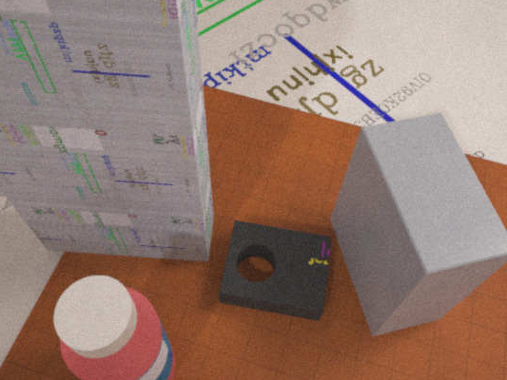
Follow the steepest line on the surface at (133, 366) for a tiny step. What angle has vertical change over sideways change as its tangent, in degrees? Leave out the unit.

68

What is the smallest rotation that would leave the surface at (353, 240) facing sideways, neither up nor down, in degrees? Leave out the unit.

0

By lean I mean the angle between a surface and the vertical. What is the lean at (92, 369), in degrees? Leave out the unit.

23

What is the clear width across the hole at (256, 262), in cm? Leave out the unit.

2.4

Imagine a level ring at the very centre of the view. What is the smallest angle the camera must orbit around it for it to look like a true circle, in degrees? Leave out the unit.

30

